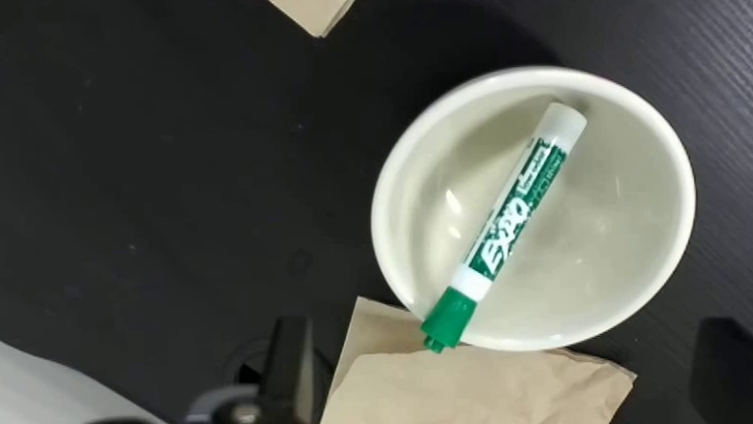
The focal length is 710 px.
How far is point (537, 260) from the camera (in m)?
0.347
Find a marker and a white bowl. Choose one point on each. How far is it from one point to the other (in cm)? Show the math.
Marker: pixel (560, 127), depth: about 29.5 cm
White bowl: pixel (603, 240), depth: about 33.1 cm
Difference in the image plane: about 5.5 cm
Depth difference = 33.1 - 29.5 = 3.6 cm
Total distance = sqrt(difference in the image plane^2 + depth difference^2) = sqrt(5.5^2 + 3.6^2) = 6.6 cm
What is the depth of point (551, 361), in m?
0.392
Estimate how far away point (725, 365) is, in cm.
14.4
